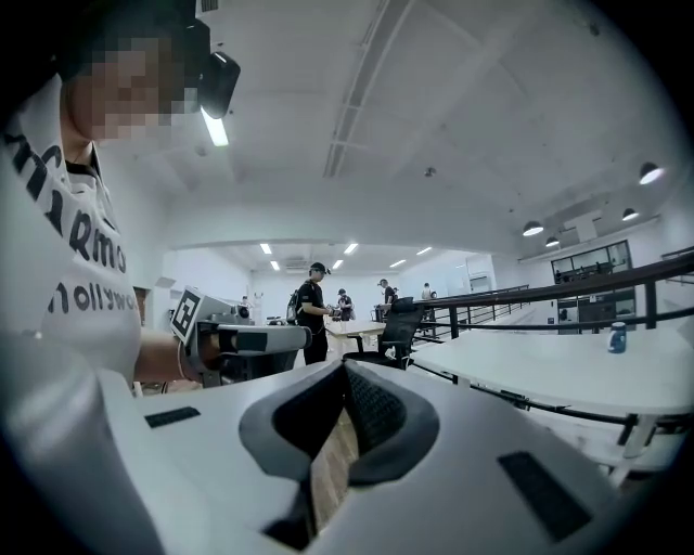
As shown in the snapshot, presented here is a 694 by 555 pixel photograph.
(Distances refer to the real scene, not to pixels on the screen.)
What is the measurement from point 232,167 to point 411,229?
341.4 centimetres

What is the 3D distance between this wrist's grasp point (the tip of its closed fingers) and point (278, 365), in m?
0.115

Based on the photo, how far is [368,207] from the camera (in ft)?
9.463

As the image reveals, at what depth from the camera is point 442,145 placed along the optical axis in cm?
207.6

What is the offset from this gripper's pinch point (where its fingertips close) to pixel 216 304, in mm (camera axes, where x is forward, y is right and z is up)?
(74, -163, 21)

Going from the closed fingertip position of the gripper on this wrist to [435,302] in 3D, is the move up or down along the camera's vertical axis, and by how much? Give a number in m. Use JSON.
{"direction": "down", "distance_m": 0.181}

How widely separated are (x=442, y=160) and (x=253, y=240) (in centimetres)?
367.1

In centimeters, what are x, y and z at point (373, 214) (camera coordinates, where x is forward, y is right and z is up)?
(290.2, 51.4, 121.8)

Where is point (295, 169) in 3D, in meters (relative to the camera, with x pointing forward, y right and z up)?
(2.507, -0.891, 1.942)

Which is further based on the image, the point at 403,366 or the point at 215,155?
the point at 215,155

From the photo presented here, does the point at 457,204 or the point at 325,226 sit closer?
the point at 325,226

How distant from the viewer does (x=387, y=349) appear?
1635mm

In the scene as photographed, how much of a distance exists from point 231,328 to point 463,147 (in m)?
3.714

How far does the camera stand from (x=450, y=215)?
3364mm

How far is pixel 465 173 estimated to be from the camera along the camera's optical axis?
8.623ft

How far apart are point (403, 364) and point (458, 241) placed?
11.333ft

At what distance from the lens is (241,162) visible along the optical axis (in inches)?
82.21

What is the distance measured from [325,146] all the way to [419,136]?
1490 mm

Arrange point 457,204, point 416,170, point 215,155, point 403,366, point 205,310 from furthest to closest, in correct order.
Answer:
1. point 457,204
2. point 416,170
3. point 215,155
4. point 403,366
5. point 205,310

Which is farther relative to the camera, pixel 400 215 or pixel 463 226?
pixel 463 226

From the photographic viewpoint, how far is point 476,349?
669 mm

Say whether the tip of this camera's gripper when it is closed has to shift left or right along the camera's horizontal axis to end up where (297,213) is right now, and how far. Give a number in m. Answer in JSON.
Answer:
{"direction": "left", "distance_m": 0.801}

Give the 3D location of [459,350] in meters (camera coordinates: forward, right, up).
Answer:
(0.716, 0.592, -0.373)

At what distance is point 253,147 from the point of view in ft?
6.235

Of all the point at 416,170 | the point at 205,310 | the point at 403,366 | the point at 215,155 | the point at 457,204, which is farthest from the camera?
the point at 457,204

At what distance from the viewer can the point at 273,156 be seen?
2.158 meters

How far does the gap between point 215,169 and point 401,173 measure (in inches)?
136.19
